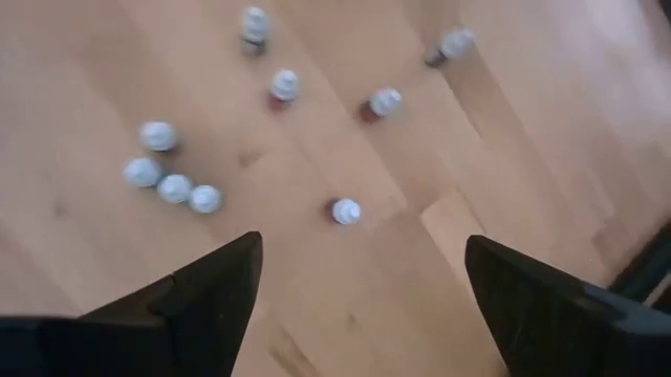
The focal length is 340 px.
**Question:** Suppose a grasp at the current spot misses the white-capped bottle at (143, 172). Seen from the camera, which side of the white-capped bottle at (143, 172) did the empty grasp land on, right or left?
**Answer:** right

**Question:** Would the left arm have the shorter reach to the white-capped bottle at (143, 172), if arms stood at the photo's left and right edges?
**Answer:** yes

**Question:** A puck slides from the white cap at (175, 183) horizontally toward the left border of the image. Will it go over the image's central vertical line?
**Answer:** no

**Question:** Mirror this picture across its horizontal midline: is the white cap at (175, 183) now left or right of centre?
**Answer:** left

